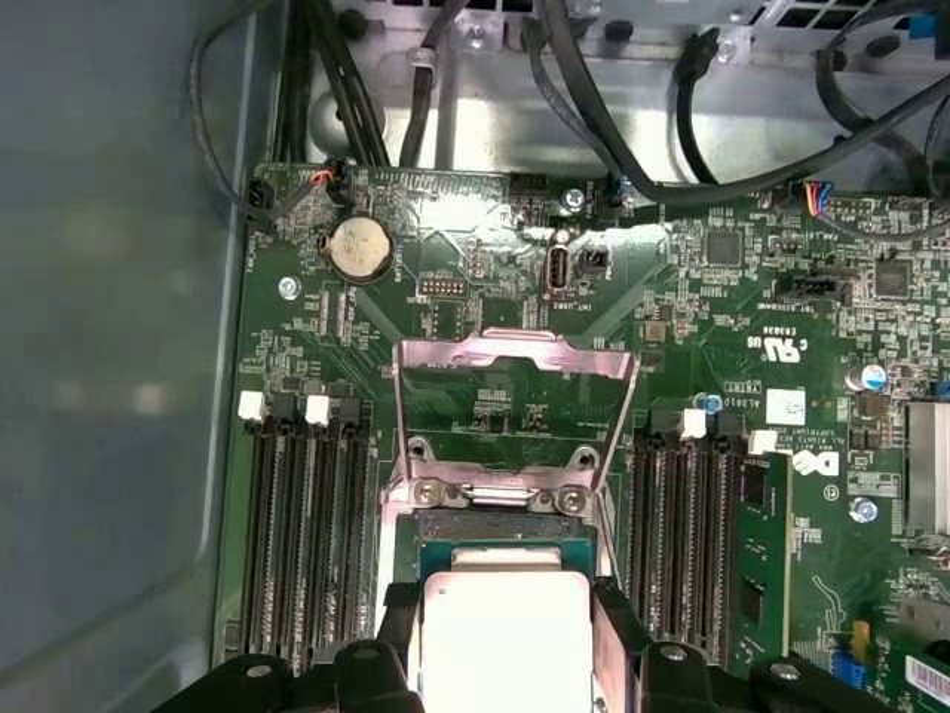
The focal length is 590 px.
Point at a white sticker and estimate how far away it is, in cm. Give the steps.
Location: (783, 401)
Edge pixels: (766, 407), (805, 407)
Size in pixels = 805 - 766 = 39 px
Actual size ≈ 1.3 cm
Distance from the camera = focal length * actual size / size in pixels = 590 * 1.3 / 39 = 19.7 cm
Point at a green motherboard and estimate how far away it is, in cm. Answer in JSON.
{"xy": [760, 318], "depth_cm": 19.8}
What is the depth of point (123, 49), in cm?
13.2
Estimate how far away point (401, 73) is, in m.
0.22
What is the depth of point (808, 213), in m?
0.20
